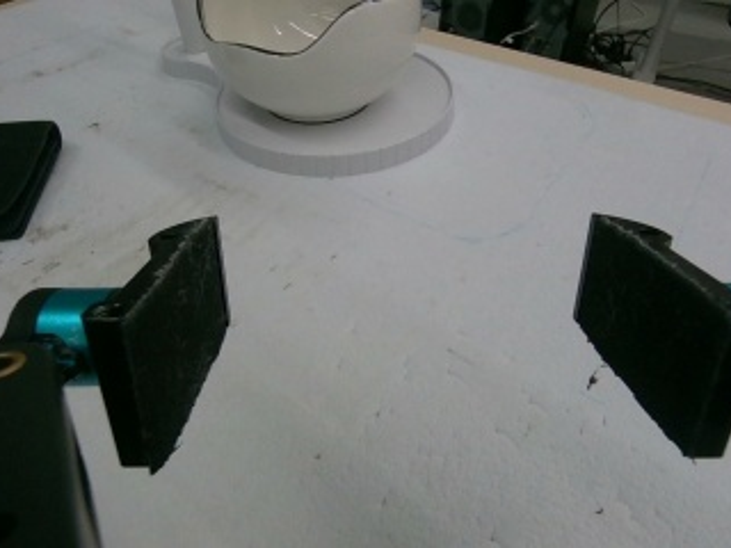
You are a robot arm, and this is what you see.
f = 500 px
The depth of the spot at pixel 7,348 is 0.072 m.
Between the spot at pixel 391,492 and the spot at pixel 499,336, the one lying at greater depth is the spot at pixel 499,336.
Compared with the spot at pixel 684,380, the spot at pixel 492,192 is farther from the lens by 0.207 m.
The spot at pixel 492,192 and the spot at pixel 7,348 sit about 0.259 m from each other.
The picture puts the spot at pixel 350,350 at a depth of 0.216 m.
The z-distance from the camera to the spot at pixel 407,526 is 0.165 m.
